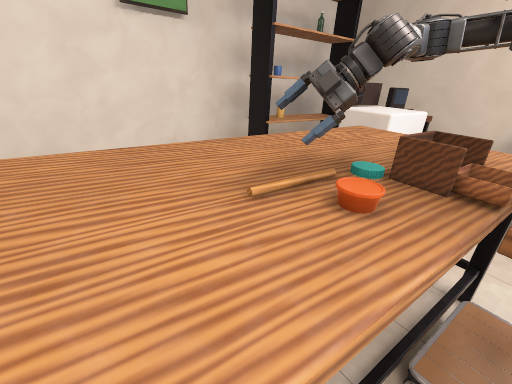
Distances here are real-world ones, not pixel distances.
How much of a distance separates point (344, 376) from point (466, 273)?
31.36 inches

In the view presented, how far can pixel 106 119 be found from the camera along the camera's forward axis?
2924 millimetres

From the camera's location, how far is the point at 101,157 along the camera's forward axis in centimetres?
82.3

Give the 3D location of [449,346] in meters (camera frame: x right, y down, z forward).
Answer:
(0.737, 0.588, 0.986)

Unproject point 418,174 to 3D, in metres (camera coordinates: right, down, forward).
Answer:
(0.445, -0.048, 0.708)

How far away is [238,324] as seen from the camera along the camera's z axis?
29.3 centimetres

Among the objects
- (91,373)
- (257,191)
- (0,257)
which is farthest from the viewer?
(257,191)

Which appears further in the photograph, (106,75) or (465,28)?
(106,75)

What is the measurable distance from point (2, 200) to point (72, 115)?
274.4 centimetres

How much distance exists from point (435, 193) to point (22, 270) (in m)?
0.86

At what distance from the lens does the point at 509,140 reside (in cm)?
291.8

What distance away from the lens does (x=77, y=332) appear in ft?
0.90

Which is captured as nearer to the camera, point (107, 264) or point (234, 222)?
point (107, 264)

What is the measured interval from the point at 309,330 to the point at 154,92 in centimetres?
338.3

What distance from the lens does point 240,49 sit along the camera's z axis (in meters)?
3.56

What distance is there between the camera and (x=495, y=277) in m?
1.58

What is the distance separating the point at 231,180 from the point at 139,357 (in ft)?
1.60

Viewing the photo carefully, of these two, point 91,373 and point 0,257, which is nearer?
point 91,373

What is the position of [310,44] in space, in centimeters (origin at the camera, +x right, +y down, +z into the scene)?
(88.8, -240.4, 422.0)

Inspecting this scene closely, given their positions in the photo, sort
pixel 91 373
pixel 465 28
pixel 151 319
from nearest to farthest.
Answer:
pixel 91 373 → pixel 151 319 → pixel 465 28

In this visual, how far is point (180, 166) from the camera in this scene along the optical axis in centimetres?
78.3

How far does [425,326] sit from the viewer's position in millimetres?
968

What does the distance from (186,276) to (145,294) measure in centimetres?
5.5
